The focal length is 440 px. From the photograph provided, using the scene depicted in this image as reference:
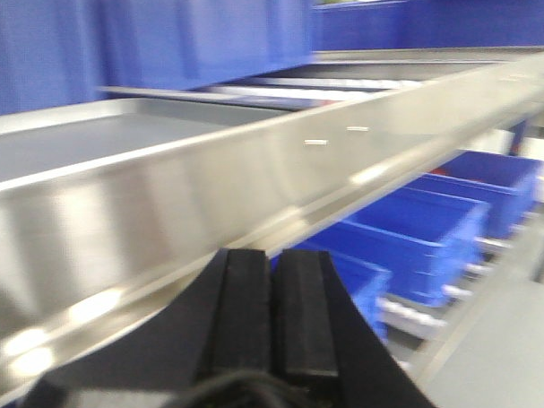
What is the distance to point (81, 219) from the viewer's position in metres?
0.164

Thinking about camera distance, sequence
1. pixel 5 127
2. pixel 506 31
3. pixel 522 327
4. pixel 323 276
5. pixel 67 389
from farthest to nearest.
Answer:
1. pixel 522 327
2. pixel 506 31
3. pixel 5 127
4. pixel 323 276
5. pixel 67 389

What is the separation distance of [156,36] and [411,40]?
78.4 cm

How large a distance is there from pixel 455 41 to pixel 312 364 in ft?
3.776

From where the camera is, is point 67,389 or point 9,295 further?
point 9,295

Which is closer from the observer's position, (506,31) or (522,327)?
(506,31)

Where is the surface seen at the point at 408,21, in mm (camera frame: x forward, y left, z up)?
(1119, -345, 464)

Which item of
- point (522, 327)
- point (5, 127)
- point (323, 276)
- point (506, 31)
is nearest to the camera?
point (323, 276)

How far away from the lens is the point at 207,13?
0.594 m

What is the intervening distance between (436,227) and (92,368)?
1.034 meters

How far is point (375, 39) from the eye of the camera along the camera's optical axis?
3.778 feet

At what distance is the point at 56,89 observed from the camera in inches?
19.33

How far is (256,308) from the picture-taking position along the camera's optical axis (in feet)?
0.296

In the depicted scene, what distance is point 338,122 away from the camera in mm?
349

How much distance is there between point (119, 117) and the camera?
0.514 m

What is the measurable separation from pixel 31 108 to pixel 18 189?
13.87 inches

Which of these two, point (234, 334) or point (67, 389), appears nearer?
point (67, 389)

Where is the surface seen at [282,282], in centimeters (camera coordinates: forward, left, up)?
(10.0, -0.2, -1.8)

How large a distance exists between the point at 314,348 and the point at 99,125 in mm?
444

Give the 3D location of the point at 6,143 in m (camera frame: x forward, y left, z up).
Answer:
(0.386, 0.233, 0.054)

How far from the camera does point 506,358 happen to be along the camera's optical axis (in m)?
1.152

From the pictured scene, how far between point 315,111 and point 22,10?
1.071 ft

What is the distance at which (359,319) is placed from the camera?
0.091 m
